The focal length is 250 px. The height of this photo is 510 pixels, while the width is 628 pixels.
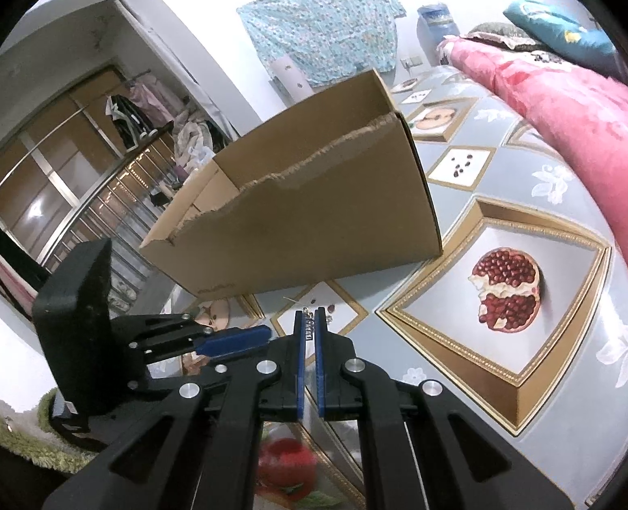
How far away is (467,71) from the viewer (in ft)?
1.260

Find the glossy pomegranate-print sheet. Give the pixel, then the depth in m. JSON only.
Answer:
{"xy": [452, 322], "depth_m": 0.139}

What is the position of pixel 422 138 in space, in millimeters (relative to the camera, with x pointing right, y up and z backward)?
(149, 160, -293)

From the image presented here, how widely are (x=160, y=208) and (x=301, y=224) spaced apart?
2.750 meters

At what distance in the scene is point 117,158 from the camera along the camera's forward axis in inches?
75.80

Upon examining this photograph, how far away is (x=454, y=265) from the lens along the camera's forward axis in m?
0.163

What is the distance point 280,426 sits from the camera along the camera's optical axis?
150 mm

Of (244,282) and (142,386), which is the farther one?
(244,282)

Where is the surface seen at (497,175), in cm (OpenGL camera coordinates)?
(16.8, 7.3, -17.4)

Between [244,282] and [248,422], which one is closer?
[248,422]

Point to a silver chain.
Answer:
[308,328]

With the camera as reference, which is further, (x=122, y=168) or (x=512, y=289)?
(x=122, y=168)

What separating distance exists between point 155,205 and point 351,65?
2.153m

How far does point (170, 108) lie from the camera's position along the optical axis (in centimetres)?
191.3

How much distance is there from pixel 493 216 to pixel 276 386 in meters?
0.192

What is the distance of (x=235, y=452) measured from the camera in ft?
0.142

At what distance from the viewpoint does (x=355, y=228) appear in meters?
0.168

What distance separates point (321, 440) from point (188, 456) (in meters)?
0.116

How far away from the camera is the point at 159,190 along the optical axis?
91.05 inches
